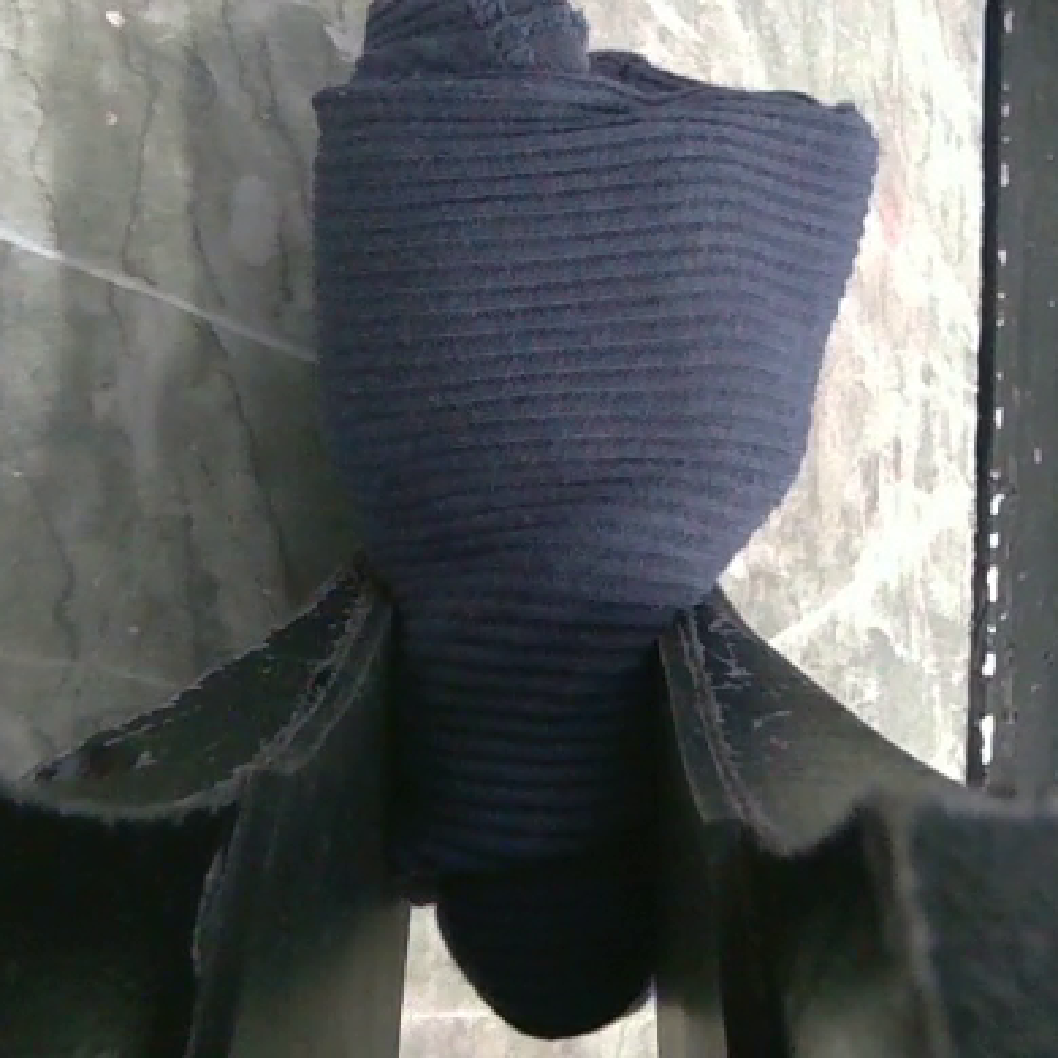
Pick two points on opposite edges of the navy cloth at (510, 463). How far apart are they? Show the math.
Real span ≈ 7.9 cm
Endpoints: (404, 869), (618, 53)
Apparent span = √((618 − 404)² + (869 − 53)²) = 844 px
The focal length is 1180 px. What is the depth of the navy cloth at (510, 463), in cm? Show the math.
Distance = focal length × real span / apparent span = 1180 × 7.9 / 844 = 11.0 cm
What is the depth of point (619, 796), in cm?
10.9
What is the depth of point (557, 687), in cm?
10.7
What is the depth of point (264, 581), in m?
0.138
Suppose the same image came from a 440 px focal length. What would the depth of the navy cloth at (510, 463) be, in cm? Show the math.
Distance = focal length × real span / apparent span = 440 × 7.9 / 844 = 4.1 cm
